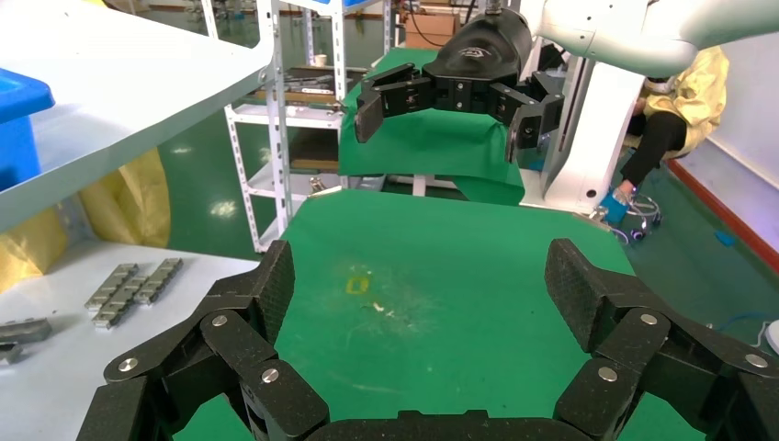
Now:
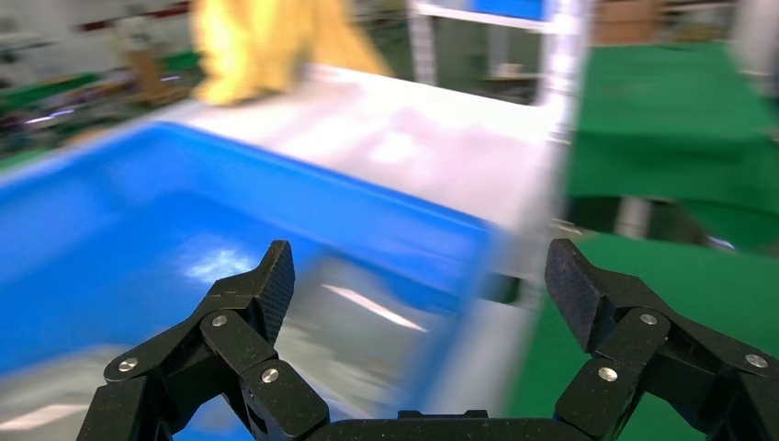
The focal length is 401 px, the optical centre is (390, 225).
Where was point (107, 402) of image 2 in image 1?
on the gripper
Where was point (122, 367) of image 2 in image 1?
on the gripper
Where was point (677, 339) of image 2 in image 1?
on the gripper
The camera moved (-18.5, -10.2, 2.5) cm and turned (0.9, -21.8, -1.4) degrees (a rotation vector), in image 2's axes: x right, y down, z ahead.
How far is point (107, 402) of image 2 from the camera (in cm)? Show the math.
Same point in image 1: it moves with the camera, so can't triangulate
Depth by eye ≈ 8.1 cm
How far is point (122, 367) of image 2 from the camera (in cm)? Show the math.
Same point in image 1: it moves with the camera, so can't triangulate
Depth by eye ≈ 9.2 cm
